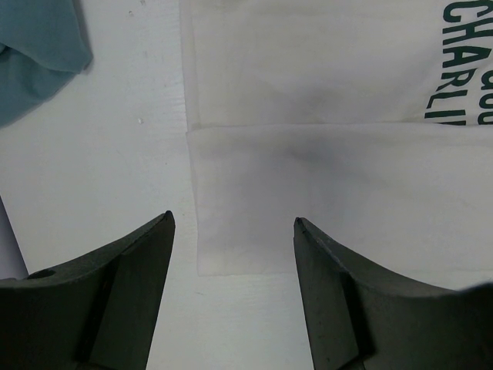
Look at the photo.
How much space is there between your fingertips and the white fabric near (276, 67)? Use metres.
0.140 metres.

